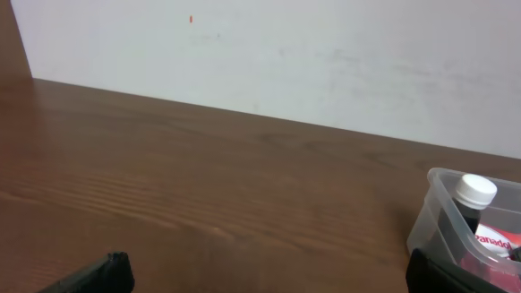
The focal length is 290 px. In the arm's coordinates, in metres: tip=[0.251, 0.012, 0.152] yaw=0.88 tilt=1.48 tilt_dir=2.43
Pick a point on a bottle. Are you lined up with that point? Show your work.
Bottle: pixel (473, 198)
Going straight down, the gripper lands: below the image
Error right in the image ≈ 0.202 m
Error up in the image ≈ 0.143 m
Image right, in the arm's axes = (cos(yaw), sin(yaw)) = (cos(0.88), sin(0.88)) = (0.637, 0.771)
Image up, in the arm's axes = (-sin(yaw), cos(yaw)) = (-0.771, 0.637)
Move = error right * image right + error up * image up = 0.202 * (0.637, 0.771) + 0.143 * (-0.771, 0.637) = (0.018, 0.247) m
Target = tip + move = (0.251, 0.012) + (0.018, 0.247) = (0.269, 0.259) m
Length of the move = sqrt(0.018^2 + 0.247^2) = 0.248 m
Lined up (within 0.02 m)? 0.248 >= 0.02, so no
